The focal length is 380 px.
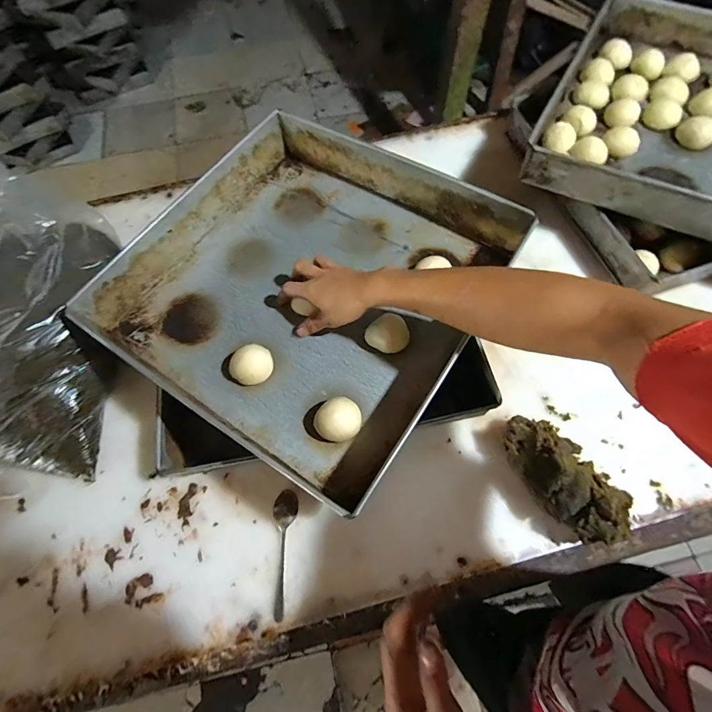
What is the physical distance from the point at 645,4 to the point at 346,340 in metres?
0.76

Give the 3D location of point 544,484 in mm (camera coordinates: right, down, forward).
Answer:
(205, 141, 413)

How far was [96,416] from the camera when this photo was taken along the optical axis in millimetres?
496

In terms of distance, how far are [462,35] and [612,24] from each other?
70.5cm

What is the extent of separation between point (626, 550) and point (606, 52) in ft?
2.51

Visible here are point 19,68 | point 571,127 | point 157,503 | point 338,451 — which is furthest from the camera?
point 19,68

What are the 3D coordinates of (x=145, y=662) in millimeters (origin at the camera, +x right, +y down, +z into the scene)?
(-225, 328, 405)

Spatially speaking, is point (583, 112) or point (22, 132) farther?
point (22, 132)

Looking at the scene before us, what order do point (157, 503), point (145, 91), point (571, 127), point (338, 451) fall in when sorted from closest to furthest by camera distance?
point (338, 451) < point (157, 503) < point (571, 127) < point (145, 91)

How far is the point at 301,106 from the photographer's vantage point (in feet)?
6.69

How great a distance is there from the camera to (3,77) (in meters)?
1.72

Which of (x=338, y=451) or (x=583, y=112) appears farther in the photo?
(x=583, y=112)

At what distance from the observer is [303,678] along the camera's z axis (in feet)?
3.66

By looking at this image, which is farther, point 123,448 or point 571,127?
point 571,127

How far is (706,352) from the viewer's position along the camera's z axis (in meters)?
0.22

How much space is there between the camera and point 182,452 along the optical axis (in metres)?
0.48

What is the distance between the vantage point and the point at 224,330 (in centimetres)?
49.8

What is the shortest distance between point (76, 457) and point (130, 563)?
0.15m

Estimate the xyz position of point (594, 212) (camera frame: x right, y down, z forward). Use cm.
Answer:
(34.3, -20.6, 54.4)

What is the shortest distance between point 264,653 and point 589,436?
465 mm

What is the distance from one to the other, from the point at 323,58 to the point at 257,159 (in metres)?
2.10

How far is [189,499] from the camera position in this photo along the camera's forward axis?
1.550ft

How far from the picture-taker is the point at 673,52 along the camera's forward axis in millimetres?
629
